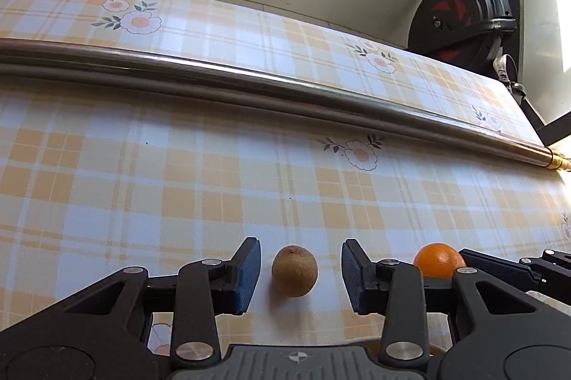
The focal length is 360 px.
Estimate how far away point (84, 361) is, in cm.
4.9
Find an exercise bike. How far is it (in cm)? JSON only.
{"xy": [471, 22], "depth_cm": 104.9}
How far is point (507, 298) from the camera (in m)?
0.075
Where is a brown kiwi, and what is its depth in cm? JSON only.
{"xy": [295, 270], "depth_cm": 18.1}
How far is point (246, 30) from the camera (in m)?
0.334
